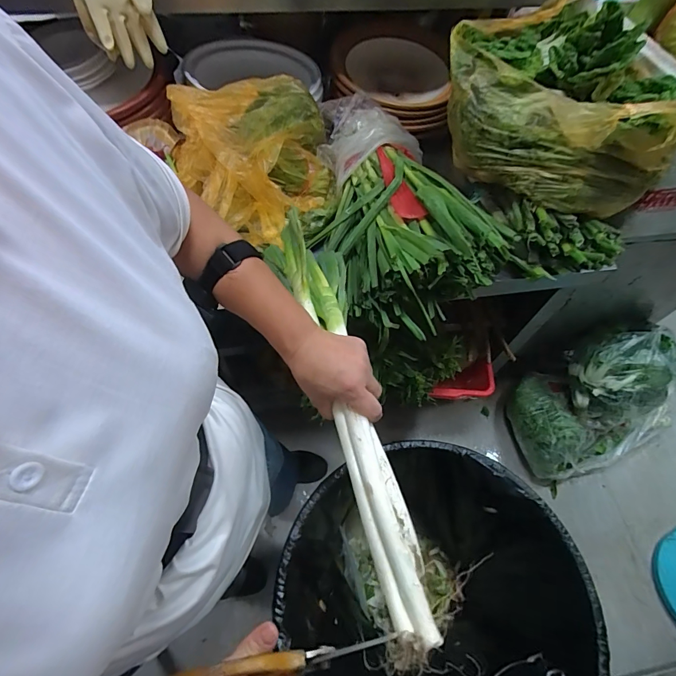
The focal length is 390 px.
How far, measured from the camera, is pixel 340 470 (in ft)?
2.125

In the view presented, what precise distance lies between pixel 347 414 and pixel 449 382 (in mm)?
978

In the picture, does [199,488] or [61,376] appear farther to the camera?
[199,488]

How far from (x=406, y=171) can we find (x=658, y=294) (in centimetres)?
105.8

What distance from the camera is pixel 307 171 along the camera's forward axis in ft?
2.509

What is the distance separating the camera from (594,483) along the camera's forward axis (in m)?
1.439

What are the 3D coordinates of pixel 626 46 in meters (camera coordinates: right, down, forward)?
(0.470, -0.475, 0.658)

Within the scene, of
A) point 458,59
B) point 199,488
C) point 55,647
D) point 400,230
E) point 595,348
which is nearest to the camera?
point 55,647

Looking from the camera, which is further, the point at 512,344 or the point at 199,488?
the point at 512,344

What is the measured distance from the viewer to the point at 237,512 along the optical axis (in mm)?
359

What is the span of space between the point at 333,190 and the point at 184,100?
30.9cm

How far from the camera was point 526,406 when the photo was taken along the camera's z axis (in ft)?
4.721

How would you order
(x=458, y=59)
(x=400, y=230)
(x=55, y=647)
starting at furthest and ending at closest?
(x=458, y=59), (x=400, y=230), (x=55, y=647)

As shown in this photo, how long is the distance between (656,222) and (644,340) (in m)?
0.577

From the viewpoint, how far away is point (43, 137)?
0.190 metres

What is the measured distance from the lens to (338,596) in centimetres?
74.7

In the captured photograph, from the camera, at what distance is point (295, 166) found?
2.459 ft

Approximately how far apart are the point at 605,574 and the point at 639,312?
907 millimetres

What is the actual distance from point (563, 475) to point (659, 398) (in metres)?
0.397

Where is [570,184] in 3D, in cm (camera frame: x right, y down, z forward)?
(41.8, -27.6, 71.7)

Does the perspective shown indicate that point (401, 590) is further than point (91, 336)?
Yes

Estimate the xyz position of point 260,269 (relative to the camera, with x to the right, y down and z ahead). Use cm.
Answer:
(-8.6, -7.5, 42.7)

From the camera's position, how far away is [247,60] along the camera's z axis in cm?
103.3
